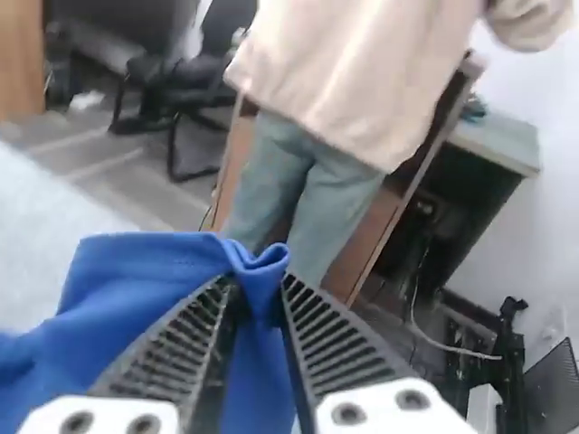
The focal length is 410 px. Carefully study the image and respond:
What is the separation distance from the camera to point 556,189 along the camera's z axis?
1.444 meters

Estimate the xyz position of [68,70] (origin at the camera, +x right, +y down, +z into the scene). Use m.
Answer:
(-1.139, -0.743, 2.177)

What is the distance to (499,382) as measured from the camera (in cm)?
134.5

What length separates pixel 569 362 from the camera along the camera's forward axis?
110.9 cm

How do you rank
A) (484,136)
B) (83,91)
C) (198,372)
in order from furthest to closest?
(83,91), (484,136), (198,372)

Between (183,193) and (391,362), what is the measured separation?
5.987ft

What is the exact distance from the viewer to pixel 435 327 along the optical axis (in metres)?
1.633

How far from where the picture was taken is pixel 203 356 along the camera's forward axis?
9.3cm

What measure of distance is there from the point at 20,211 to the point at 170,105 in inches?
65.62

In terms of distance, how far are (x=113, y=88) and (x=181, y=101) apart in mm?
641

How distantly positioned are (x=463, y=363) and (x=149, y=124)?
1.804 m

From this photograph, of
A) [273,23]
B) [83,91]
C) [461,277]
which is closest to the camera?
[273,23]

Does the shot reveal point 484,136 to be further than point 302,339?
Yes

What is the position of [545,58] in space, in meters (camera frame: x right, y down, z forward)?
(0.866, -0.510, 1.366)

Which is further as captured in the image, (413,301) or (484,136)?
(413,301)

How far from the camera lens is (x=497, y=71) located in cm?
144.4

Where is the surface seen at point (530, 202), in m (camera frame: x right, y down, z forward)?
(0.889, -0.035, 1.491)

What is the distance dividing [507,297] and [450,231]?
0.383 m

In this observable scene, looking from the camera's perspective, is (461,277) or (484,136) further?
(461,277)

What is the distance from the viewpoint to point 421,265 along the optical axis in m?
1.656

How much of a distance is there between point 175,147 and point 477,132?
1.378 m

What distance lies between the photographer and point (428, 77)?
2.416 feet

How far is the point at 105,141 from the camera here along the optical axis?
1996 mm
